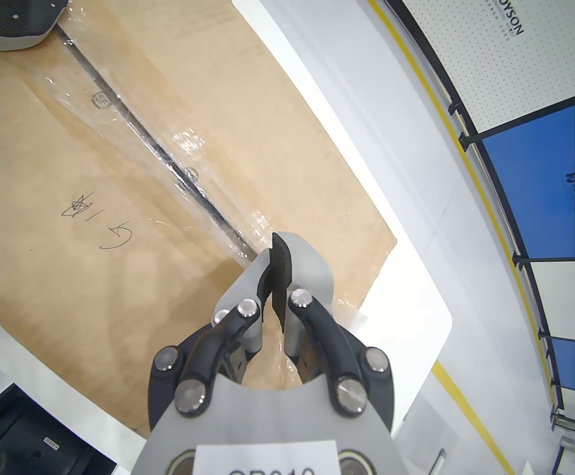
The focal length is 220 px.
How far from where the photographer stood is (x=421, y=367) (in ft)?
1.527

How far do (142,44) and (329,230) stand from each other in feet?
0.603

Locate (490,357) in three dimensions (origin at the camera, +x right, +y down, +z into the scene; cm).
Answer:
(188.1, 105.8, 183.0)

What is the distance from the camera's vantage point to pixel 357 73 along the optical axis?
133.9cm

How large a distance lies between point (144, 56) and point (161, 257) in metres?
0.129

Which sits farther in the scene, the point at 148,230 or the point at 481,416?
the point at 481,416

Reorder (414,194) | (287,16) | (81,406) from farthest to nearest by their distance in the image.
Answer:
(414,194) → (287,16) → (81,406)

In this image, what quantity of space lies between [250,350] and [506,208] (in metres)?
2.896

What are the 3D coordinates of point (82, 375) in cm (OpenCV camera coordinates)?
(-9.9, 6.7, 10.3)

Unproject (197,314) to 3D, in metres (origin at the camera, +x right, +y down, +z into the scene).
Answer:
(-0.052, 0.047, 0.136)

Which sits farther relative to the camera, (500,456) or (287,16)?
(500,456)

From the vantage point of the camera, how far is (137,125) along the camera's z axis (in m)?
0.126

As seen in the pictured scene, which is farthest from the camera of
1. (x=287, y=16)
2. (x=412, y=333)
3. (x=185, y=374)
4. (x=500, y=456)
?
(x=500, y=456)

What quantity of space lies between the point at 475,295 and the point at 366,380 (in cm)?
235.2

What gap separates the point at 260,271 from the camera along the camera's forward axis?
4.08 inches

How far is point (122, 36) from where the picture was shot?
4.88 inches

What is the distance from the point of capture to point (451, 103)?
5.602 ft

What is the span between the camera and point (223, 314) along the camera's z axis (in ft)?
0.277

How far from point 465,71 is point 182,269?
2.398 meters

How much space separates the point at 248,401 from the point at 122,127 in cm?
15.4

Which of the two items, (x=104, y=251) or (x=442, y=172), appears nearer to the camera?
(x=104, y=251)

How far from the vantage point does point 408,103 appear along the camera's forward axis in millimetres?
1541

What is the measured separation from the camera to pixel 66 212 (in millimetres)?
110
